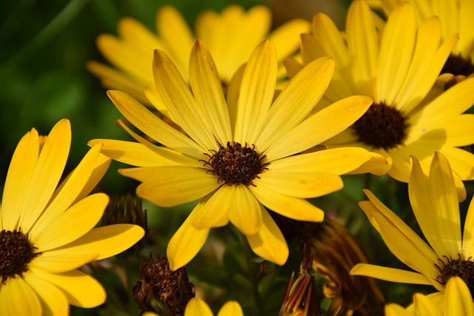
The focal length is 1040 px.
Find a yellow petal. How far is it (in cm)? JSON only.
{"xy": [46, 172], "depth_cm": 23.3}
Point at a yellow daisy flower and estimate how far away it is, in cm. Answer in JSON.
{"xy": [237, 148], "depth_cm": 24.5}
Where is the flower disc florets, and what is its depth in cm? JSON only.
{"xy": [236, 163], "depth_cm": 23.8}
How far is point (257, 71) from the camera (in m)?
0.242
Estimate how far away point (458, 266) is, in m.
0.230
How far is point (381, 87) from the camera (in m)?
0.261
